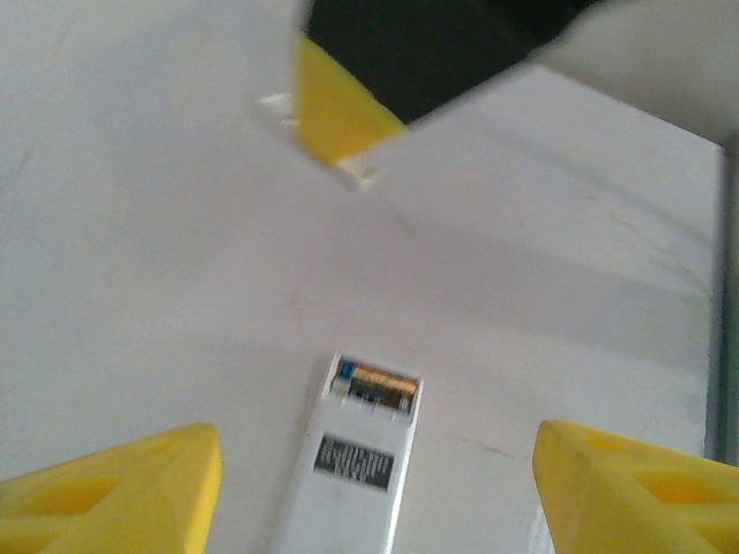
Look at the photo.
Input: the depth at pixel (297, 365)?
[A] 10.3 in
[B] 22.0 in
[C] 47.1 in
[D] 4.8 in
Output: A
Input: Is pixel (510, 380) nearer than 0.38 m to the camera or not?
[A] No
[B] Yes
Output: B
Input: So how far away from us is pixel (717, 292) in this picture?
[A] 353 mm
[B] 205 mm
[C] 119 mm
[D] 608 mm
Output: A
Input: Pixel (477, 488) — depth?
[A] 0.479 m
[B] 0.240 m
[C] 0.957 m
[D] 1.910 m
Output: B
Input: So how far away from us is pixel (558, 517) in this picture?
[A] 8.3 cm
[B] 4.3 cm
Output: A
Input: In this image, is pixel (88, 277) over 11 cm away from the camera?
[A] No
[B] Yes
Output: B
